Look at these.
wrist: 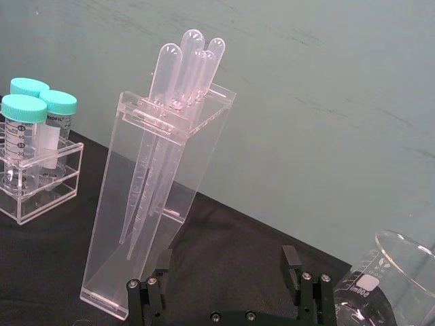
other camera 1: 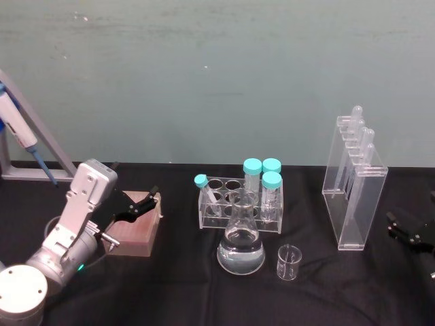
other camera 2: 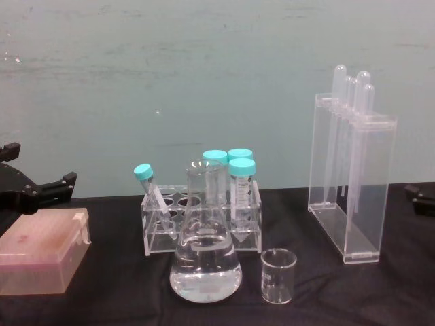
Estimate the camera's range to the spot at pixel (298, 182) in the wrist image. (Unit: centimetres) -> 77.0 cm.
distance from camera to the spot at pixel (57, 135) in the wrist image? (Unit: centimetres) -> 27.9 cm.
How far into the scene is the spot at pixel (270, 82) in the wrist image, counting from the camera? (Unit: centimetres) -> 68.5 cm.
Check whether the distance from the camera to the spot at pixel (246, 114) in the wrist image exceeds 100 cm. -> No.
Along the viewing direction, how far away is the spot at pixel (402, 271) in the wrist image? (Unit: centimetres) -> 28.4 cm.
